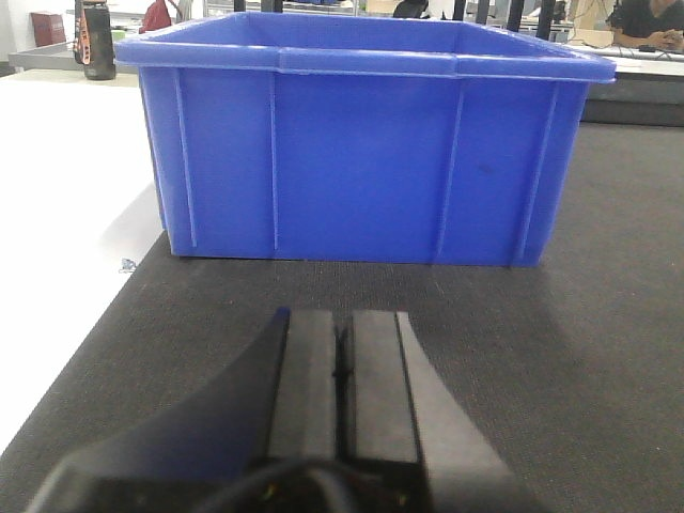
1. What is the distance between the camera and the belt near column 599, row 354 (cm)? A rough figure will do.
approx. 35 centimeters
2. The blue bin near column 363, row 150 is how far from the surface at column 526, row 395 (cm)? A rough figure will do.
approx. 20 centimeters
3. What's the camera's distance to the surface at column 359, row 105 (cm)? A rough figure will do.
approx. 38 centimeters
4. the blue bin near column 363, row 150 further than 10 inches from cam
yes
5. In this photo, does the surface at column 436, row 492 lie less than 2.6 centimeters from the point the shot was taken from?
no
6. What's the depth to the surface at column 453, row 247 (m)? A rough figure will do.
approx. 0.44 meters
